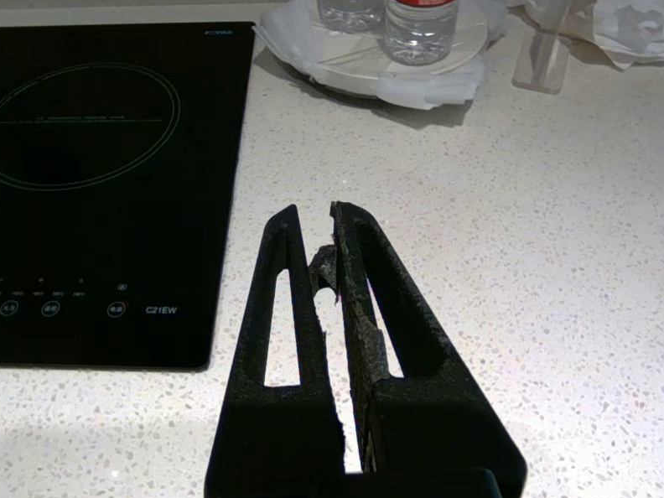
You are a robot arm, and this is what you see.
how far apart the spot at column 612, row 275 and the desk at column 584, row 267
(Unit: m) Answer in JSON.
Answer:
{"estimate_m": 0.019}
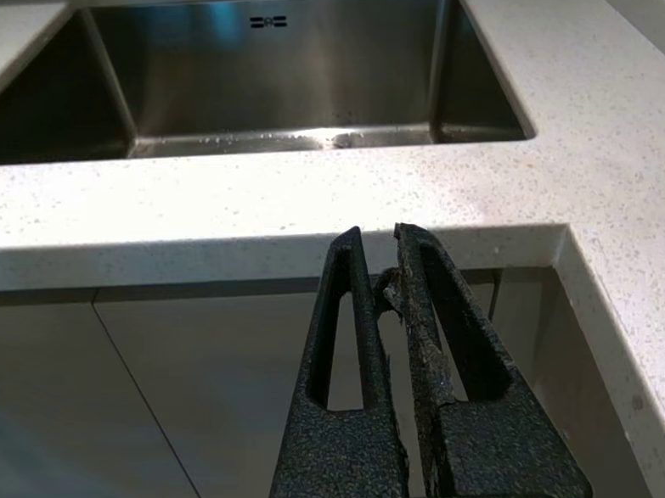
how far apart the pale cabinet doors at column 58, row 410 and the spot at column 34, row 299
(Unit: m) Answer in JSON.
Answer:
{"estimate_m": 0.164}
